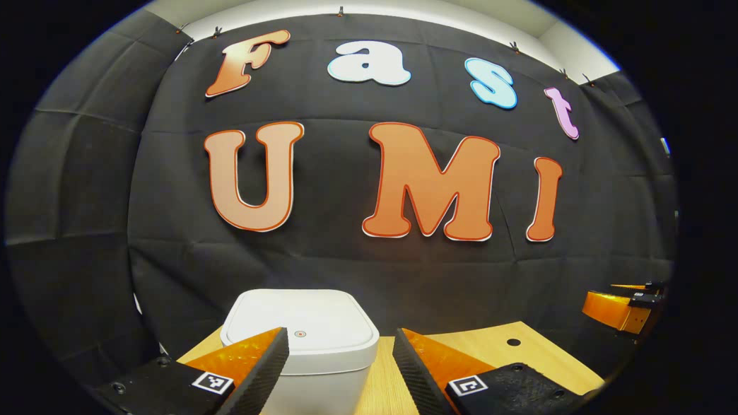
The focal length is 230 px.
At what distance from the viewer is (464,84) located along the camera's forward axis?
0.567 metres

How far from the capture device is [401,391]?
1.213ft

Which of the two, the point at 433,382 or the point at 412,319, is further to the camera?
the point at 412,319

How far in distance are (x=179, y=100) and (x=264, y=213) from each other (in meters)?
0.593

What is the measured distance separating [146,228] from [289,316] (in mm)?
631

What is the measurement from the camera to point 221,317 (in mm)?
608

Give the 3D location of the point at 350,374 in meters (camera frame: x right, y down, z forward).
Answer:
(-0.016, 0.250, 0.224)

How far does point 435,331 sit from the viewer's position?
2.082ft

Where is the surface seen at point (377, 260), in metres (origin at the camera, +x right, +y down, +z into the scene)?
(0.025, 0.159, 0.588)

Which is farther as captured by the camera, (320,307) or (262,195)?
(262,195)

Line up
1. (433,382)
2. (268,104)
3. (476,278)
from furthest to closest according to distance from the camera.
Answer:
(476,278) → (268,104) → (433,382)

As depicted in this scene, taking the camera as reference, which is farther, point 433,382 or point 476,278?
point 476,278

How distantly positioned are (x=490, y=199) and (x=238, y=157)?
71.4cm

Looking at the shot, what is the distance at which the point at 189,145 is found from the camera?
0.526m

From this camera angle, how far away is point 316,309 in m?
0.334

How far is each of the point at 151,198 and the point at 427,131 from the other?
85.9 centimetres

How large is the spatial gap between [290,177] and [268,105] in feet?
0.846

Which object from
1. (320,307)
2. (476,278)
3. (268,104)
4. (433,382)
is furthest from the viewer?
(476,278)

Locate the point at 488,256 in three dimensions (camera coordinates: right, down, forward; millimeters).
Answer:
(366, 156, 607)

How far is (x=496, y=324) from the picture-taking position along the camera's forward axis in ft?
2.128

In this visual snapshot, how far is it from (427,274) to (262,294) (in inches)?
17.23

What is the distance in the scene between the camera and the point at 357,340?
0.809 ft

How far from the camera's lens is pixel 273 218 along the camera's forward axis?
55.6 centimetres
